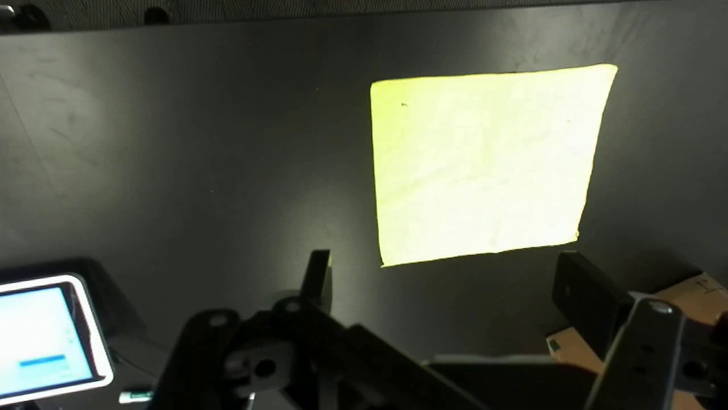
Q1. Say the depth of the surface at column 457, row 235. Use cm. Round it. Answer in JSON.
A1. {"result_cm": 72}

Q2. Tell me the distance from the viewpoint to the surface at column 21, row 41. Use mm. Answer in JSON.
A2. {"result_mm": 478}

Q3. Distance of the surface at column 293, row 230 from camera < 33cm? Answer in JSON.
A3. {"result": false}

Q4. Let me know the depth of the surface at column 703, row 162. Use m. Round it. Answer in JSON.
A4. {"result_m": 0.72}

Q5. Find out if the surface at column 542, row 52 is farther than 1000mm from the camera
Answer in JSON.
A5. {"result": false}

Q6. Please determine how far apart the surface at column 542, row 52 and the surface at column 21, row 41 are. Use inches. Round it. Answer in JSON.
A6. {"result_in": 26}

